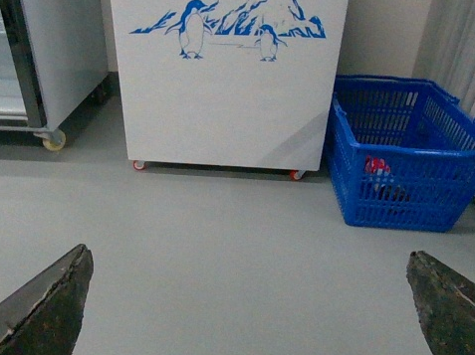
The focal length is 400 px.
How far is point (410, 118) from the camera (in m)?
1.182
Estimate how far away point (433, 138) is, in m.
1.079
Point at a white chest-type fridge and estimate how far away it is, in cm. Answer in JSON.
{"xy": [228, 19], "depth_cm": 84.9}
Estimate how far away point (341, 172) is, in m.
0.928
